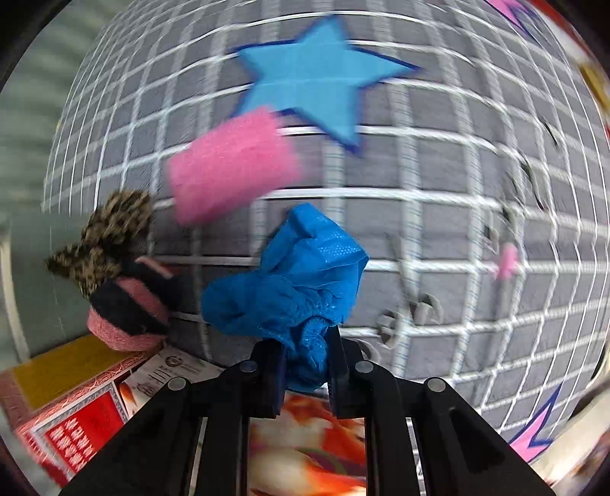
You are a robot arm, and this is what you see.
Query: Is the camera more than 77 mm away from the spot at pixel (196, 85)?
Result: yes
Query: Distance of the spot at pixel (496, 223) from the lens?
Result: It's roughly 9.4 cm from the lens.
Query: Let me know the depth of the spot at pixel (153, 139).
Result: It's roughly 12.2 cm from the lens.
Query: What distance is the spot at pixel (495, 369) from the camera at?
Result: Close to 10.0 cm.
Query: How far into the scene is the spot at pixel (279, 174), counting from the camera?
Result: About 11.1 cm.
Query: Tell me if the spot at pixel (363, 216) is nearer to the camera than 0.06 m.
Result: no
